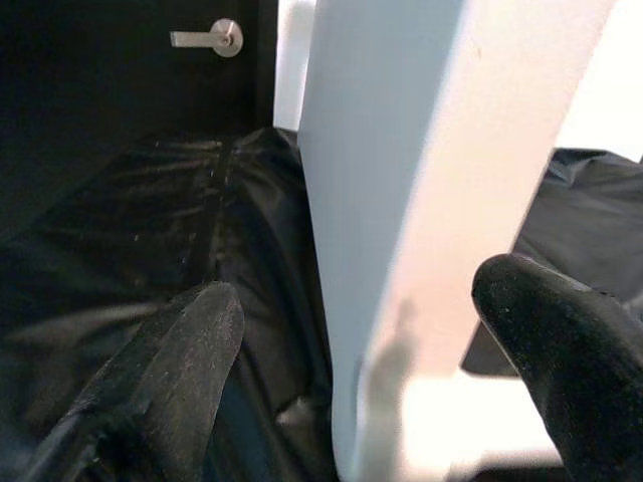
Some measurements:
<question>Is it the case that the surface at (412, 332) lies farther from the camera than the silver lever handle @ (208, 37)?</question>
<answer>No.</answer>
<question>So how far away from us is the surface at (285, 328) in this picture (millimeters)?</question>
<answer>256 mm.</answer>
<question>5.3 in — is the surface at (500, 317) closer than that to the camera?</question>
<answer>Yes.</answer>
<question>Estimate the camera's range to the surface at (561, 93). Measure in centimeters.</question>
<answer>12.1 cm.</answer>
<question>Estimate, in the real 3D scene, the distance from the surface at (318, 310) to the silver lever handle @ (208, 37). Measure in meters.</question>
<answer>0.667 m.</answer>
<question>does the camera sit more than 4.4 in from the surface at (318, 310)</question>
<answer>Yes.</answer>
